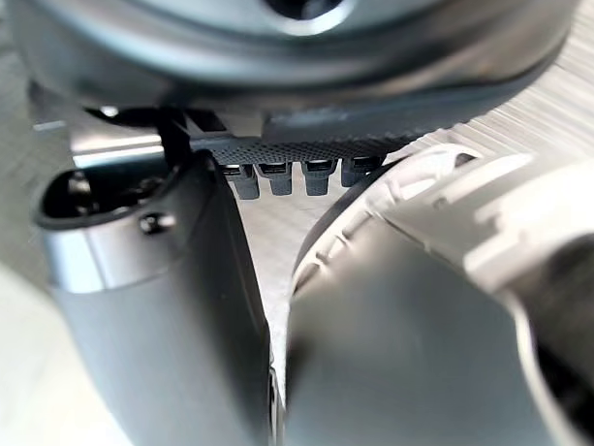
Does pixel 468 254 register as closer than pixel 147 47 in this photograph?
No

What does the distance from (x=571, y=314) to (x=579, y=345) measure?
1.1cm

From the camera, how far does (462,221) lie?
124 mm

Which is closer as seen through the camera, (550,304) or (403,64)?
(403,64)

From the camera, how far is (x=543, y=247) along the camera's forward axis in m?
0.11

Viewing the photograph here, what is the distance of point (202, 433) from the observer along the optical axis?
6.0 cm

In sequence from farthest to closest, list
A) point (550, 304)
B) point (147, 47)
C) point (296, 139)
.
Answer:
1. point (550, 304)
2. point (296, 139)
3. point (147, 47)

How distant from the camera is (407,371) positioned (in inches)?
3.12

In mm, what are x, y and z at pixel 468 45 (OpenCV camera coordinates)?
(25, -26, 44)

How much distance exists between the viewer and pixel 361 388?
79 mm

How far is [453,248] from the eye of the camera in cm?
11.5

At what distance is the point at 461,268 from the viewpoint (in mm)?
109

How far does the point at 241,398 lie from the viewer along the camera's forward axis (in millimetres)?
64

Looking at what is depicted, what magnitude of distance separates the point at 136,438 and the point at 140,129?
0.06 metres

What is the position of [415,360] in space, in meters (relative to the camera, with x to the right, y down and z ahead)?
(0.033, 0.039, 0.081)

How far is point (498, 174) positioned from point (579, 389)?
9.8cm

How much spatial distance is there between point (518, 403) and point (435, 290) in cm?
3.7

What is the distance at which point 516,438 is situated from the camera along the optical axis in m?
0.06

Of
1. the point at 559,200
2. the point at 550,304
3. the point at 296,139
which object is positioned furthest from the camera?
the point at 559,200

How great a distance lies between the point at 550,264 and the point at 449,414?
7.2 centimetres

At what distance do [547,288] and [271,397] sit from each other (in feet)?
0.32

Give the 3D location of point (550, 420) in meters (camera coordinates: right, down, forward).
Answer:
(0.059, 0.046, 0.065)

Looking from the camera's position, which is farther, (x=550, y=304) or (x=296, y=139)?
(x=550, y=304)
